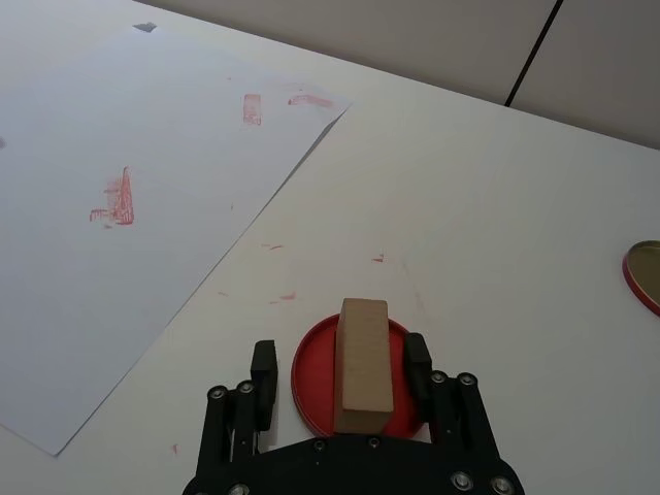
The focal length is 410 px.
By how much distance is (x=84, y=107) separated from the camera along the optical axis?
0.955 ft

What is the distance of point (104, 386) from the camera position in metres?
0.177

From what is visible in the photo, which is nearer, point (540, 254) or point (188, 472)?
point (188, 472)

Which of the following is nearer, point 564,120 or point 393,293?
point 393,293

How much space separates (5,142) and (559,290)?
0.367 metres

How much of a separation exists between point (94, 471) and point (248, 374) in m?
0.068

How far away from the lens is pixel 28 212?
23.3 centimetres

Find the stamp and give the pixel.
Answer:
[361, 365]

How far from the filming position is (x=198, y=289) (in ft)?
0.703

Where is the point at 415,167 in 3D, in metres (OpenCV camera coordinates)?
(0.062, -0.060, 0.303)

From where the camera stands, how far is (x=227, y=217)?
0.249 metres

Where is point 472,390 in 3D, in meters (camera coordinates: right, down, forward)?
(0.051, 0.052, 0.147)

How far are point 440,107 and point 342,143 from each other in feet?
0.364

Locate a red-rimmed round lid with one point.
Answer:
(645, 276)

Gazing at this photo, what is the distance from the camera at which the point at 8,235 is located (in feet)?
0.731

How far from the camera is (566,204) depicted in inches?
11.87

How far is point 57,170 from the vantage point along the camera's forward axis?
254mm

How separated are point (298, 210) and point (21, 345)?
15.9 centimetres

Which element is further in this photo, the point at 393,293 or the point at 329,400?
the point at 393,293
